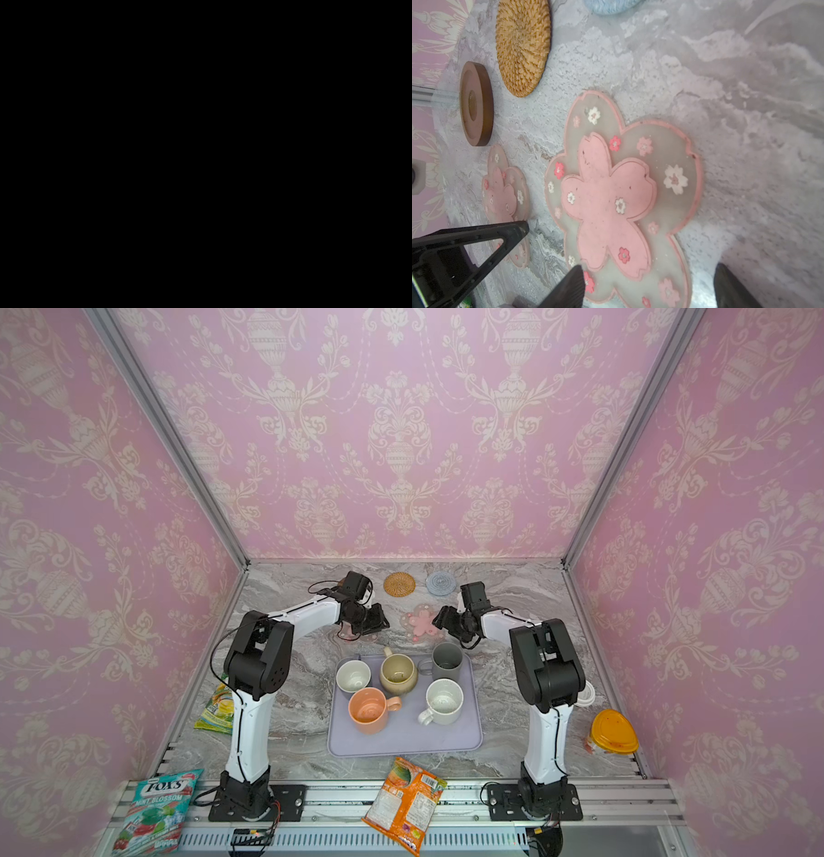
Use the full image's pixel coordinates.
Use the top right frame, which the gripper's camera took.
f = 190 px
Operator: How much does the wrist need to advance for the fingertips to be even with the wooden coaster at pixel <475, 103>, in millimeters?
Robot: around 223 mm
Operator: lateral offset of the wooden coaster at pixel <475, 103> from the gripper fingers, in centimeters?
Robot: left 24.1 cm
